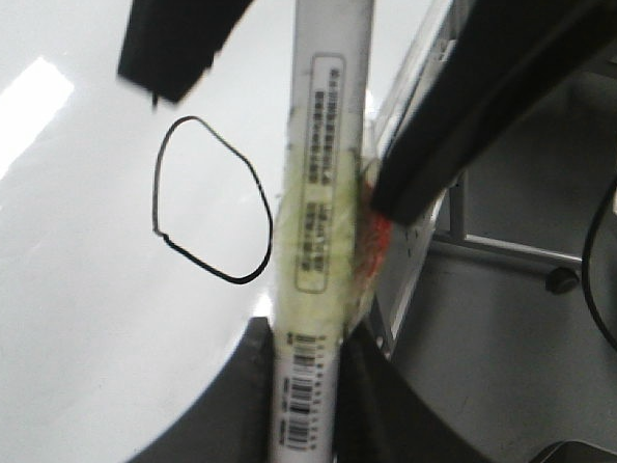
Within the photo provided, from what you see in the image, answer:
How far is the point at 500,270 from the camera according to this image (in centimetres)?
118.4

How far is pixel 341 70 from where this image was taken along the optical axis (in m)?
0.081

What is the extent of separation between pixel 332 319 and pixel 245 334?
0.022 meters

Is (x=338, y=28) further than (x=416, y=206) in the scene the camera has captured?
No

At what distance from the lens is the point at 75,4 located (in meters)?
0.326

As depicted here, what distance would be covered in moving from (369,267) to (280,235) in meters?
0.026

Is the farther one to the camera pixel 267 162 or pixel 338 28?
pixel 267 162

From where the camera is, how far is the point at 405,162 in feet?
0.314

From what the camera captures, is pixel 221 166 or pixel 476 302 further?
pixel 476 302

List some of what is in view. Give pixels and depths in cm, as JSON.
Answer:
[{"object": "marker", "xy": [327, 167], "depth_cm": 8.2}]

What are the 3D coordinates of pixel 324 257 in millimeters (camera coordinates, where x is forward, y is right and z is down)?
(84, 3, 4)

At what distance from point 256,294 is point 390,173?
0.767 feet

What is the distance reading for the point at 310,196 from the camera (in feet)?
0.271

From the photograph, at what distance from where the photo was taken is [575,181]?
1.297 m

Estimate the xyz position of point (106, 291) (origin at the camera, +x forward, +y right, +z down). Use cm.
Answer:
(27.8, -10.9, 3.2)

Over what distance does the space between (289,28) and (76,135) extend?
0.644 ft

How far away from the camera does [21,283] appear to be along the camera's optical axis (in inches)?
10.25

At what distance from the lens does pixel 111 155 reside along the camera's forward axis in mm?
304
